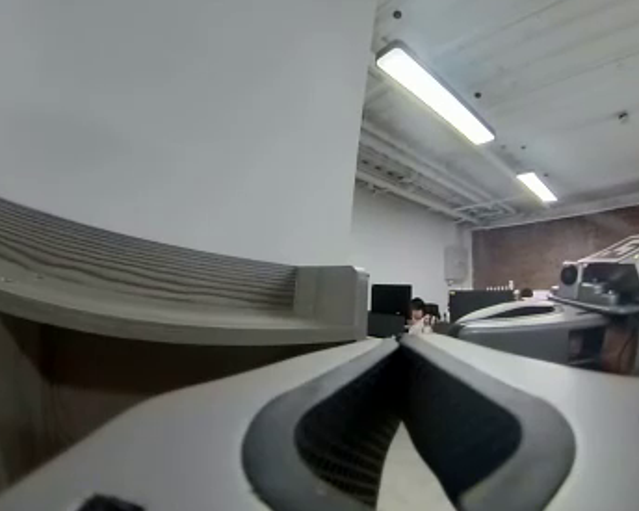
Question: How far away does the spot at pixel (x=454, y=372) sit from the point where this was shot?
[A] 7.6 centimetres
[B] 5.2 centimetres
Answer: [A]

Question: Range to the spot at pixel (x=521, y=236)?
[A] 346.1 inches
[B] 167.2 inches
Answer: [B]

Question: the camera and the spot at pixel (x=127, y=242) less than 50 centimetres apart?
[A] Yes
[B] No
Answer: [A]

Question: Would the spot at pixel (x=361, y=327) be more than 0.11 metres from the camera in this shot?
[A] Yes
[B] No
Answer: [A]

